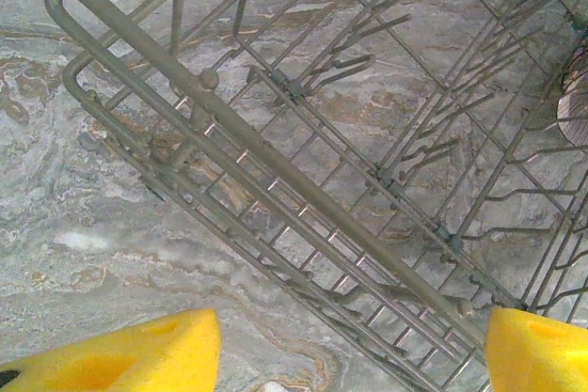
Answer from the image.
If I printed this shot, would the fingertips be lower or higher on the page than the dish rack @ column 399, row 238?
Lower.
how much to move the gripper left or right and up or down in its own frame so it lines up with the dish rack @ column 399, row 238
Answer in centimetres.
Right by 4.4 centimetres, down by 14.5 centimetres.
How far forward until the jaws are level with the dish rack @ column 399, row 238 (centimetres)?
25.0 centimetres.
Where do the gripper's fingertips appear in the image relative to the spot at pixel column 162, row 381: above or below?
Above.
